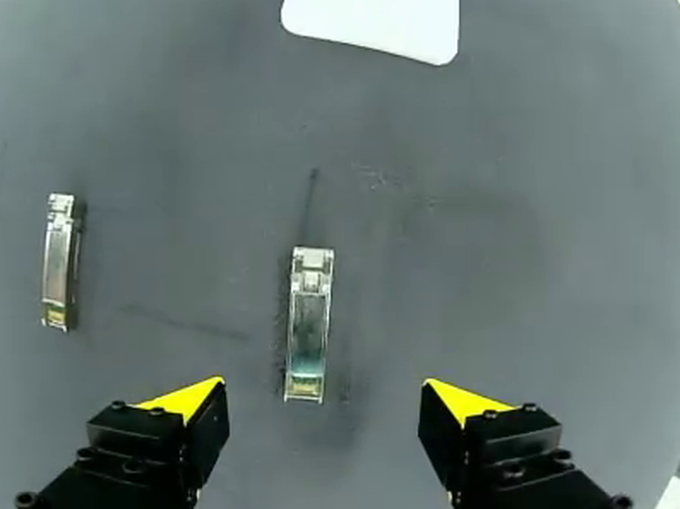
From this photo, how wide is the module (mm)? 16
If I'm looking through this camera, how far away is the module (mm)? 132
